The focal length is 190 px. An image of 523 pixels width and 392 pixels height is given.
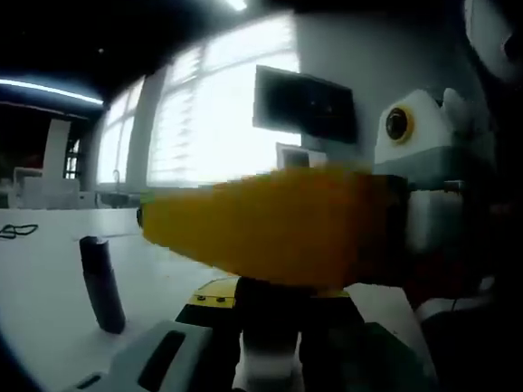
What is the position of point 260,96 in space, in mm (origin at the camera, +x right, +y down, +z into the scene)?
(-8, -504, 884)

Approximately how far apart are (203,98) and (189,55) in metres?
0.817

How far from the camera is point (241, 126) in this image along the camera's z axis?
1.395 meters

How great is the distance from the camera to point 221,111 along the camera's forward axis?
4.855 feet

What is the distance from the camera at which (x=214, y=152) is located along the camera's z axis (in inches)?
59.11

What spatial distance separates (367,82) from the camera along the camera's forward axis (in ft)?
3.189

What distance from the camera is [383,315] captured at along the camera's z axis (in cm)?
14.9

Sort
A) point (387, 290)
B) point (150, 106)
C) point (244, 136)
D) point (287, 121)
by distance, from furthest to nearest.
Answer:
point (150, 106), point (244, 136), point (287, 121), point (387, 290)

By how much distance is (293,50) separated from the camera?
1.203 meters

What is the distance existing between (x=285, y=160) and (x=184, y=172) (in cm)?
104.4

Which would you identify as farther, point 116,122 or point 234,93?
point 116,122

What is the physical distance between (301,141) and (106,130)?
3.765 m

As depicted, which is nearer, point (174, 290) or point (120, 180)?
point (174, 290)

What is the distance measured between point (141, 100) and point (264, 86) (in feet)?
7.307

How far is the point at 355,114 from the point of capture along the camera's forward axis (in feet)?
3.382

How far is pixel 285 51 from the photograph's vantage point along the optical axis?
1.235 m

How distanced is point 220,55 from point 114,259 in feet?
6.469

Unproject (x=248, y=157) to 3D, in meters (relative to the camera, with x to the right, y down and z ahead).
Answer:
(-0.095, -0.275, 1.371)

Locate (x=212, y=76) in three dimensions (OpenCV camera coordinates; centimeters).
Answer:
(-47.2, -114.1, 154.0)

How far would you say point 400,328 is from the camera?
0.121 metres

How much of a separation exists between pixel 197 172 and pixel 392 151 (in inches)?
63.39

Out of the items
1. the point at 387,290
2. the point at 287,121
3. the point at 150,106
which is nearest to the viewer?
the point at 387,290

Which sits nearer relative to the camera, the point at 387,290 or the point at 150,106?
the point at 387,290
